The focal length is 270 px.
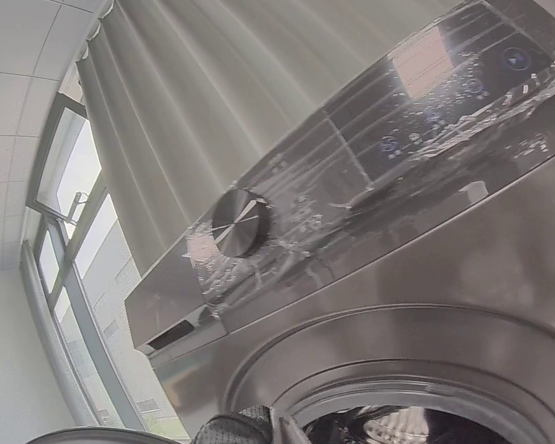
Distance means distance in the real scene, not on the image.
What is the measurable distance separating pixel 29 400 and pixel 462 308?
4174 millimetres

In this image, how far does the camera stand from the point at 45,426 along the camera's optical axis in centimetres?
190.0

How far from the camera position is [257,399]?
0.250 meters

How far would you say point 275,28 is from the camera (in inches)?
31.88

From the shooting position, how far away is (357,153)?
0.599 ft

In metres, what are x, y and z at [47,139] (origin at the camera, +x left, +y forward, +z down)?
(1.959, 1.829, -0.810)

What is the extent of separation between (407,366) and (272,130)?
0.768 m

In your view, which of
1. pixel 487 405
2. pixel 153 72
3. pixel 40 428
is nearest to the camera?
pixel 487 405

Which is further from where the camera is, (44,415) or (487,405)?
(44,415)

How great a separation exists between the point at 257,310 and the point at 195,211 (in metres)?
0.802

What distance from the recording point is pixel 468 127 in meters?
0.141

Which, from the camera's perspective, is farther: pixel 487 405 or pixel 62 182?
pixel 62 182

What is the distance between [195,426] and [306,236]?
0.337 meters

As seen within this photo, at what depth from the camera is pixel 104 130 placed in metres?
1.337

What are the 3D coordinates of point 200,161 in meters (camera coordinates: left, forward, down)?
(0.279, 0.964, -0.231)

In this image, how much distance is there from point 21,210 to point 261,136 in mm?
3309

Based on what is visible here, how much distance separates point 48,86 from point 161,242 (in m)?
1.839

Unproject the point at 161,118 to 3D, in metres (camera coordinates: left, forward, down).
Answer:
(0.488, 1.077, -0.461)

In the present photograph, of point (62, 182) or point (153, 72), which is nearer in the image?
point (153, 72)

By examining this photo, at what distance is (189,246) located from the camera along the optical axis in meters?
0.280

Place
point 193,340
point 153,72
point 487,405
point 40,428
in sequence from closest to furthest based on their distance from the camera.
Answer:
point 487,405
point 193,340
point 153,72
point 40,428

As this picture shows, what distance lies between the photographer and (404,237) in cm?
17.1

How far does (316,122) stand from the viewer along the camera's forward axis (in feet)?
0.675
